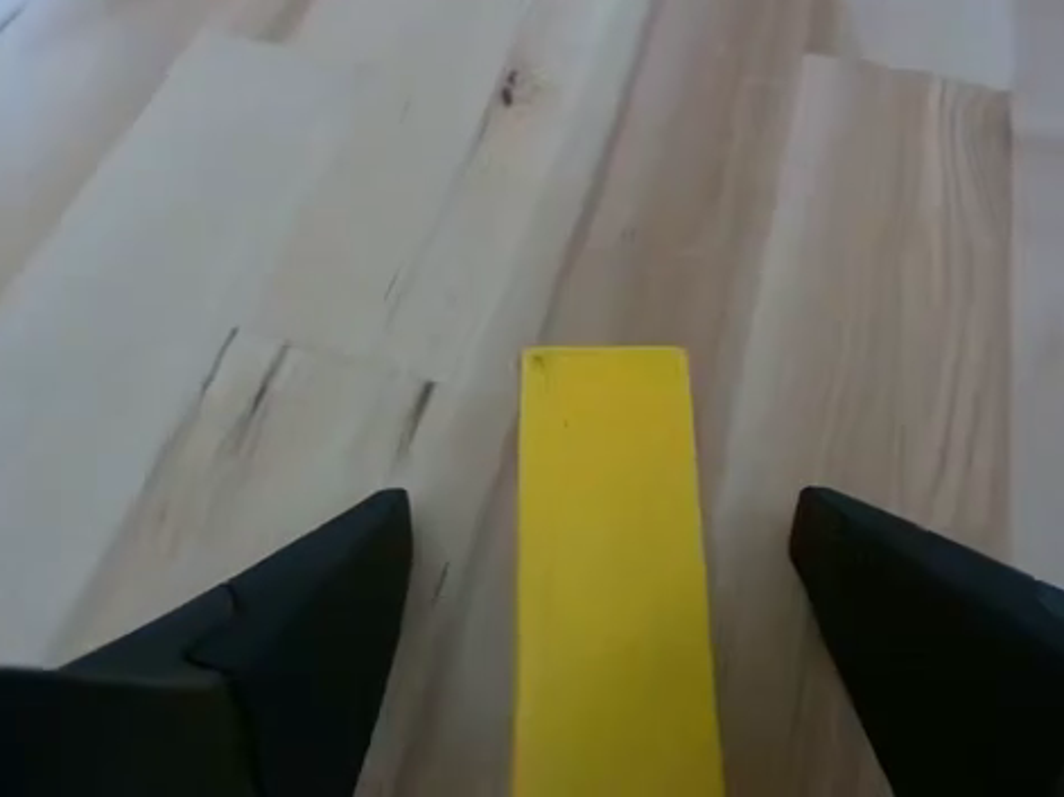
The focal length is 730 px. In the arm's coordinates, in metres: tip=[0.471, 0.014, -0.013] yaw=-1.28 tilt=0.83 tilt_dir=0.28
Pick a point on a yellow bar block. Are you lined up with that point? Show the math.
Yellow bar block: at (611, 576)
Where the gripper would land if lowered straight down: (605, 525)
Offset right in the image ≈ -0.002 m
Offset up in the image ≈ -0.012 m
Image right, in the arm's axes = (cos(yaw), sin(yaw)) = (cos(-1.28), sin(-1.28)) = (0.287, -0.958)
Image up, in the arm's axes = (-sin(yaw), cos(yaw)) = (0.958, 0.287)
Move = offset right × image right + offset up × image up = -0.002 × (0.287, -0.958) + (-0.012) × (0.958, 0.287) = (-0.012, -0.002) m
New position = tip + move = (0.471, 0.014) + (-0.012, -0.002) = (0.459, 0.012) m
Length of the move = √((-0.012)² + (-0.002)²) = 0.012 m
Lined up (within 0.02 m)? 0.012 < 0.02, so yes
